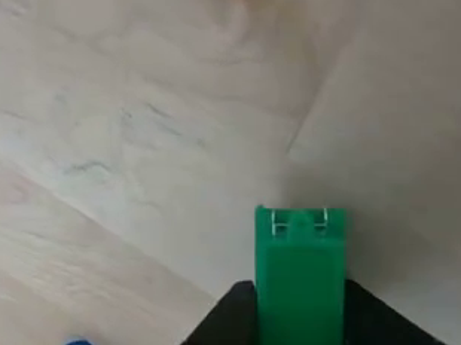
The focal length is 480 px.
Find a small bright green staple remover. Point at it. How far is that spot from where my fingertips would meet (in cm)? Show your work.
Where the fingertips would meet: pixel (290, 299), depth ≈ 10.9 cm
Small bright green staple remover: pixel (299, 234), depth ≈ 9.0 cm
Ahead = object depth - fingertip depth = 9.0 - 10.9 = -1.9 cm
Right of the fingertips ≈ 0.0 cm
Down from the fingertips ≈ -1.5 cm
Straight-line distance = √(ahead² + right² + down²) = √((-1.9)² + 0.0² + (-1.5)²) = 2.4 cm
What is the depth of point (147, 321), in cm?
14.2
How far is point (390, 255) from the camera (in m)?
0.10
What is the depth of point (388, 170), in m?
0.09
